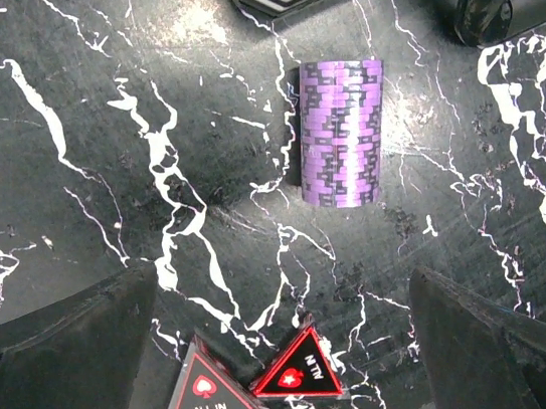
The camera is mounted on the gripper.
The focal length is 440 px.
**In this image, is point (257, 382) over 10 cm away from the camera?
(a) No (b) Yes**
(b) Yes

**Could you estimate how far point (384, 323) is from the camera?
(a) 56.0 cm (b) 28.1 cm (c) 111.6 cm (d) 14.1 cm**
(b) 28.1 cm

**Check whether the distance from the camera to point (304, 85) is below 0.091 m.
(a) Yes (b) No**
(b) No

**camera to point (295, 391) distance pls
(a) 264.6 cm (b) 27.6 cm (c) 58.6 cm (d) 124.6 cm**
(b) 27.6 cm

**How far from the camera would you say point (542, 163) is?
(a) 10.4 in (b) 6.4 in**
(a) 10.4 in

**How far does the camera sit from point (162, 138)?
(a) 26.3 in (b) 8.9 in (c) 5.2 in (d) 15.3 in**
(b) 8.9 in

